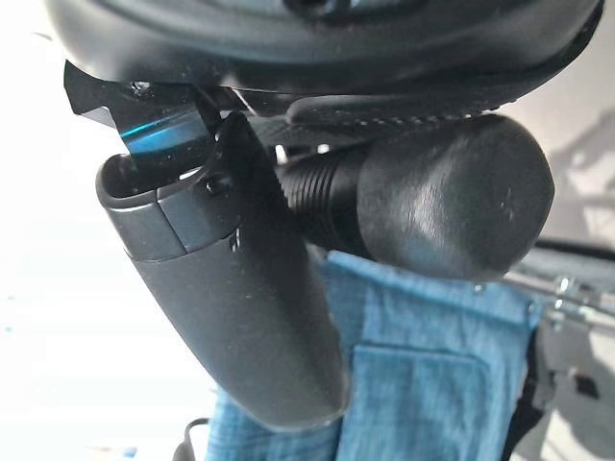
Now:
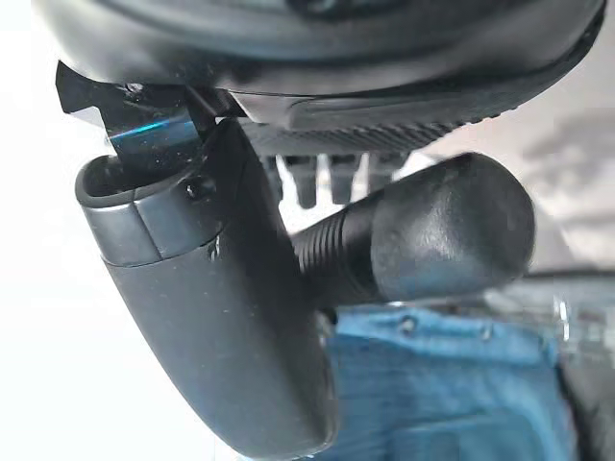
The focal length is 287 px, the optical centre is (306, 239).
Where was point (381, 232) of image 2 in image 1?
moved
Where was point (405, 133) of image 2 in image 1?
on the gripper
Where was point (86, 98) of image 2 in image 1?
on the gripper
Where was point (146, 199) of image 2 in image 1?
moved
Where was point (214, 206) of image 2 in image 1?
on the gripper
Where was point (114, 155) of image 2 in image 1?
on the gripper
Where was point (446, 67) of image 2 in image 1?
on the gripper
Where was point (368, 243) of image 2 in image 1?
moved
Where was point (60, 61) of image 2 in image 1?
on the gripper
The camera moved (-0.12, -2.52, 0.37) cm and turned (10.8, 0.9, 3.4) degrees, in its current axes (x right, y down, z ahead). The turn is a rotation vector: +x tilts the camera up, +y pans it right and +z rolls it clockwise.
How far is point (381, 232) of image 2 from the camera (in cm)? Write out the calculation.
In image 1: it moved, so can't triangulate
Estimated depth ≈ 6.8 cm
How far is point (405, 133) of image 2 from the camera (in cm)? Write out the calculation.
In image 1: it moves with the camera, so can't triangulate
Estimated depth ≈ 6.8 cm
